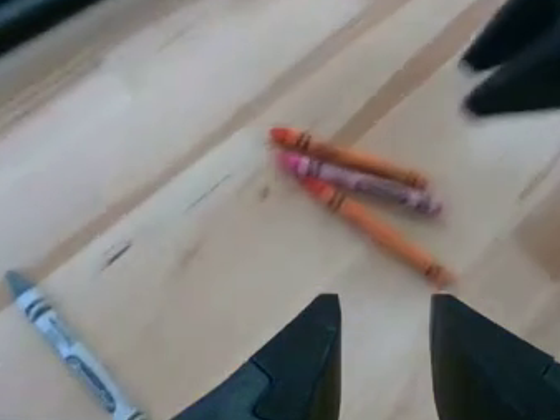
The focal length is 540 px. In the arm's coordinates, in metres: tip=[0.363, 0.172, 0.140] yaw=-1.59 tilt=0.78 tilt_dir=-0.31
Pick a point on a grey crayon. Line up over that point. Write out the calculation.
Grey crayon: pixel (65, 347)
Where the gripper would land: (278, 391)
Offset right in the image ≈ -0.089 m
Offset up in the image ≈ 0.013 m
Image right, in the arm's axes = (cos(yaw), sin(yaw)) = (cos(-1.59), sin(-1.59)) = (-0.019, -1.000)
Image up, in the arm's axes = (-sin(yaw), cos(yaw)) = (1.000, -0.019)
Move = offset right × image right + offset up × image up = -0.089 × (-0.019, -1.000) + 0.013 × (1.000, -0.019) = (0.015, 0.089) m
Target = tip + move = (0.363, 0.172) + (0.015, 0.089) = (0.378, 0.261) m
Distance to move = √(0.015² + 0.089²) = 0.090 m
Already lined up (within 0.02 m)? 0.090 ≥ 0.02, so no
